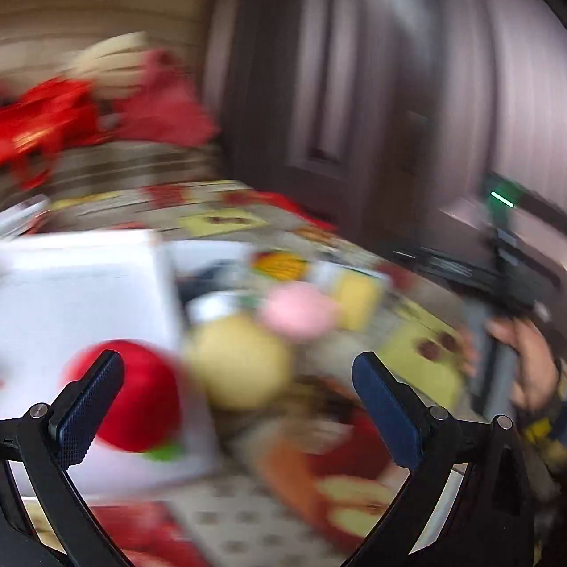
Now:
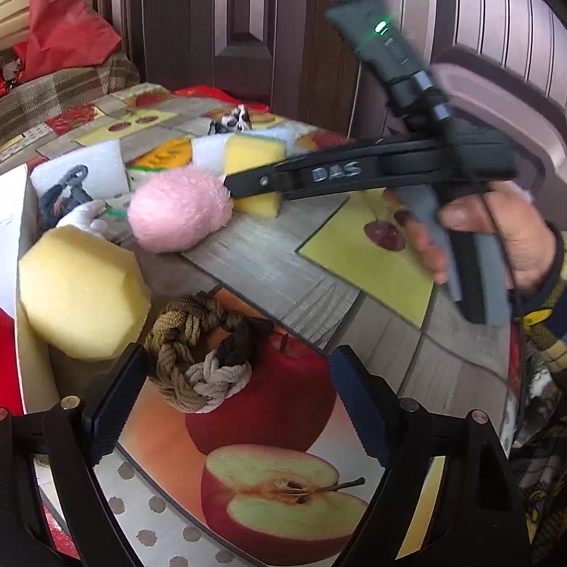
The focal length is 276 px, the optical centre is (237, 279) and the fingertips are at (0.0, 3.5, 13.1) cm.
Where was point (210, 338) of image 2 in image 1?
[321, 404]
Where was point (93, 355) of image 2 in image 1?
[245, 405]
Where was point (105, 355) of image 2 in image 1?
[253, 406]
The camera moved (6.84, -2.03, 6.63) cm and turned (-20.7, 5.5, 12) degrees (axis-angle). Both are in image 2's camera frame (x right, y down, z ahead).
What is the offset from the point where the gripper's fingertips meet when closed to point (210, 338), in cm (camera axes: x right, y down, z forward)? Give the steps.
Match in image 1: (321, 404)
Lens distortion: too large to triangulate
Depth ≈ 13.0 cm
Right of the camera = (x − centre x) × depth / focal length = (210 − 237) × 13.0 / 276 = -1.3 cm
Down from the camera = (y − centre y) × depth / focal length = (338 − 279) × 13.0 / 276 = 2.8 cm
From the fingertips = (right, down, depth) − fingertips = (-1.3, 2.8, 13.0) − (0.0, 3.5, 13.1) = (-1.3, -0.7, -0.1) cm
Is that point where the fingertips would close? yes
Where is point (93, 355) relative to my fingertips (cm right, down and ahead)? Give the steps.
Match in image 1: (245, 405)
Lens distortion: too large to triangulate
Depth ≈ 11.6 cm
Right of the camera ≈ -7.0 cm
Down from the camera ≈ 3.7 cm
From the fingertips = (right, down, depth) − fingertips = (-7.0, 3.7, 11.6) − (0.0, 3.5, 13.1) = (-7.0, 0.2, -1.5) cm
Is that point where the fingertips would close? no
